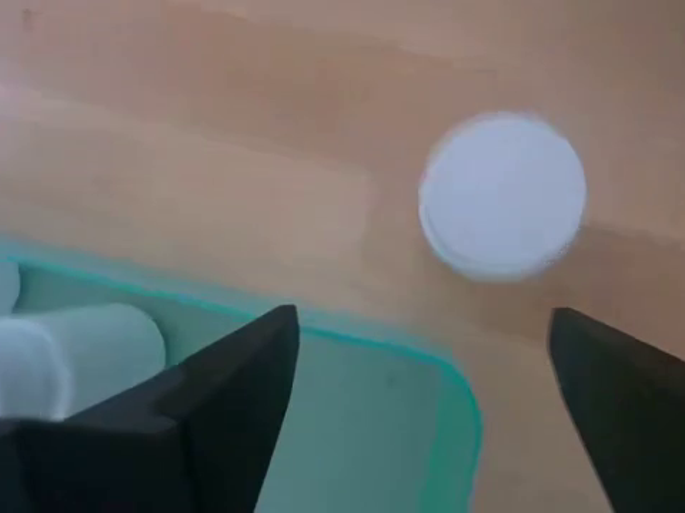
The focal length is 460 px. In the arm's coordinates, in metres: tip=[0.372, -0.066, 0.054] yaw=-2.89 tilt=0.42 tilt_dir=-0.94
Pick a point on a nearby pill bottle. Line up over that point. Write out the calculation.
Nearby pill bottle: at (501, 195)
Going straight down, the gripper lands at: (438, 309)
Error right in the image ≈ 0.017 m
Error up in the image ≈ 0.032 m
Image right, in the arm's axes = (cos(yaw), sin(yaw)) = (cos(-2.89), sin(-2.89)) = (-0.969, -0.249)
Image up, in the arm's axes = (-sin(yaw), cos(yaw)) = (0.249, -0.969)
Move = error right * image right + error up * image up = 0.017 * (-0.969, -0.249) + 0.032 * (0.249, -0.969) = (-0.009, -0.035) m
Target = tip + move = (0.372, -0.066) + (-0.009, -0.035) = (0.363, -0.101) m
Length of the move = sqrt((-0.009)^2 + (-0.035)^2) = 0.036 m
Already lined up (within 0.02 m)? 0.036 >= 0.02, so no
